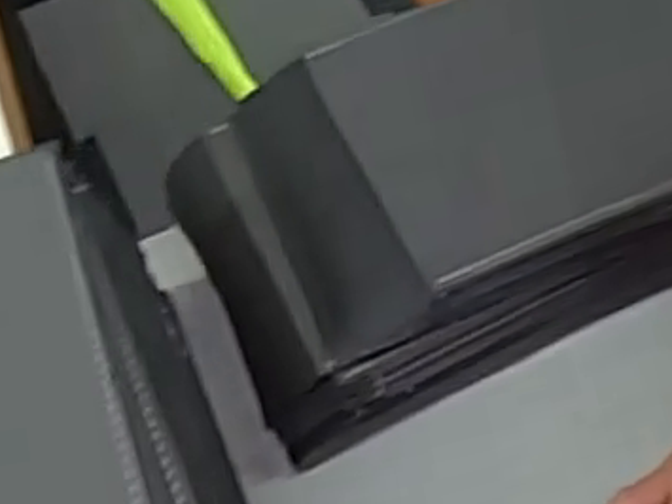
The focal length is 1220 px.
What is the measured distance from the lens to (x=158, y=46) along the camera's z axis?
2.808 ft

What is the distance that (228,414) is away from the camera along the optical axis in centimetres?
57.1

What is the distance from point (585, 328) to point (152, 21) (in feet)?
1.440

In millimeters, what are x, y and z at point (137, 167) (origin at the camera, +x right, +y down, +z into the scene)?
(-125, -54, 802)

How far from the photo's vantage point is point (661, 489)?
1.602ft

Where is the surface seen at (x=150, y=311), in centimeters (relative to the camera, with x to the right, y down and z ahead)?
(-7.5, 2.5, 51.2)

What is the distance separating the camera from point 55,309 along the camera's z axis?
0.482m

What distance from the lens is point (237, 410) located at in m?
0.573

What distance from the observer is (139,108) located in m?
0.821

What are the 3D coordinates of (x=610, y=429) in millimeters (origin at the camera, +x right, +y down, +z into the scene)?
(123, 79, 532)

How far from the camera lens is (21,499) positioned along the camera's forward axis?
484 mm

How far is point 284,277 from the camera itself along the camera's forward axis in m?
0.530

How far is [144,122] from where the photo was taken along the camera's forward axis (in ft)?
2.664
